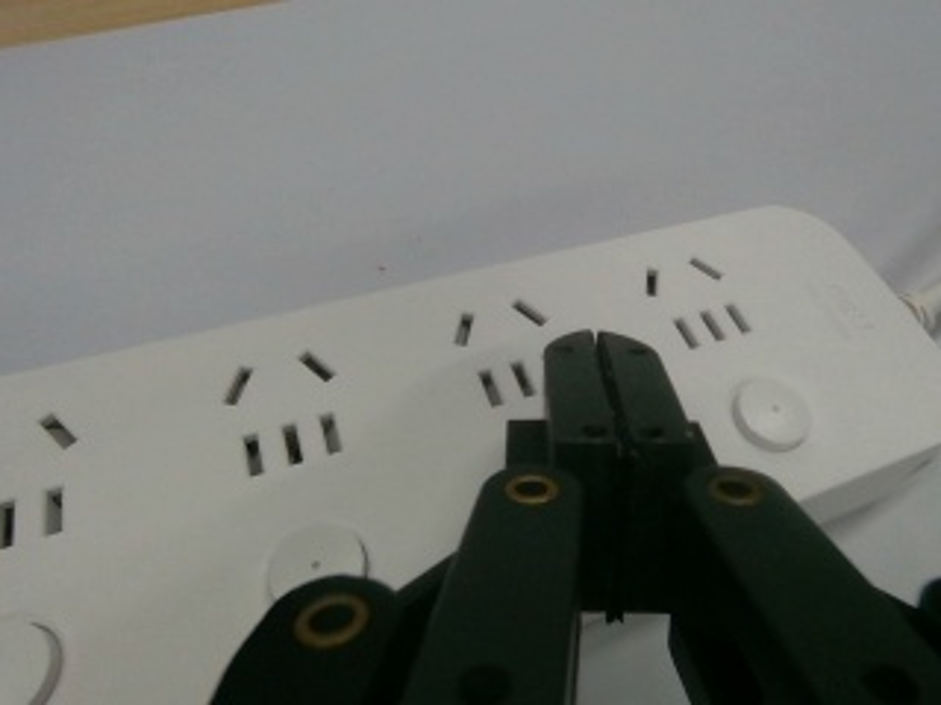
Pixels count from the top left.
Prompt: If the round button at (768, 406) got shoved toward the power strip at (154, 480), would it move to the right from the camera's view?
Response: no

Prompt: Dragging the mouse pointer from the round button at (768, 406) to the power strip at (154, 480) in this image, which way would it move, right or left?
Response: left

